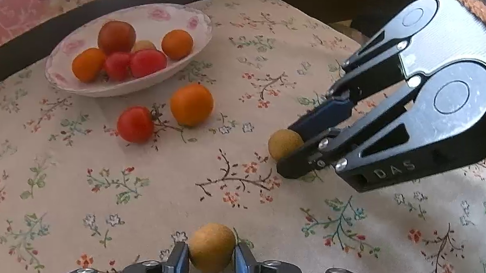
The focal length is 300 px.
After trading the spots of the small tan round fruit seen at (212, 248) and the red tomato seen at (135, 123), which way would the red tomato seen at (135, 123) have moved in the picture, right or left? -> right
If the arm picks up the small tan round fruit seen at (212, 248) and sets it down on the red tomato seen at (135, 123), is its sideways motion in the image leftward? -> yes
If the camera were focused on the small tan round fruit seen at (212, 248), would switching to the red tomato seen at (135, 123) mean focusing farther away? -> yes
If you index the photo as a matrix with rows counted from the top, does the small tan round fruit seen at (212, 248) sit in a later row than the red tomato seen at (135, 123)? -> yes
